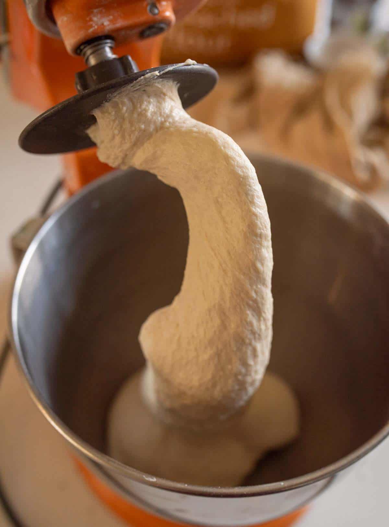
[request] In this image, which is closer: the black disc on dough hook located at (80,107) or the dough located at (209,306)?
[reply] The black disc on dough hook.
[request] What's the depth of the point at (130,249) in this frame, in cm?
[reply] Approximately 57.5 cm.
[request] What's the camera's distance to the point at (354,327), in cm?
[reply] Approximately 52.5 cm.
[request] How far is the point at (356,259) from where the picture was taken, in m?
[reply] Approximately 0.524 m.
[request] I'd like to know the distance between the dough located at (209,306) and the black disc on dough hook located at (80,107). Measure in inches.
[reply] Approximately 5.3 in.
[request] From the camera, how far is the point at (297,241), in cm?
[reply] Approximately 57.2 cm.
